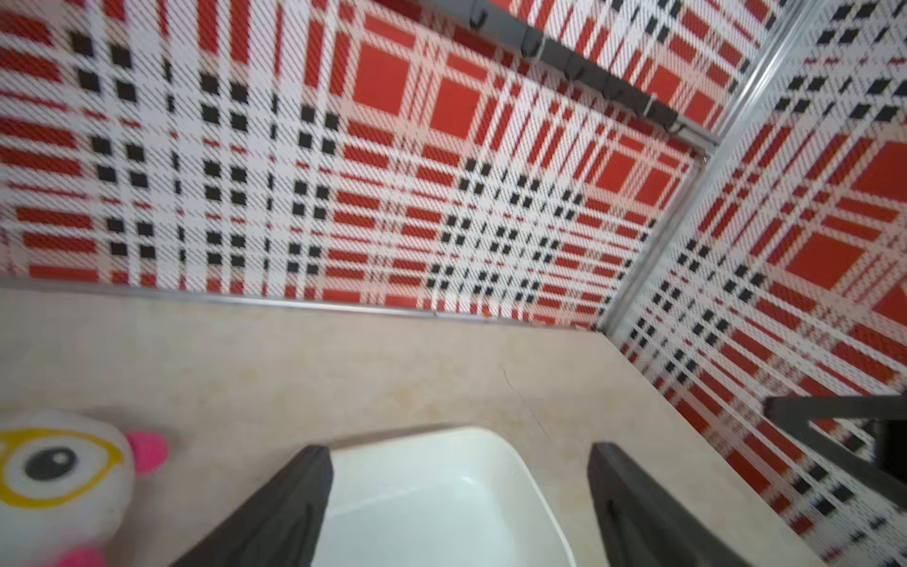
Q: Fingertips: closer than 20 cm to the plush doll? Answer yes or no.
A: no
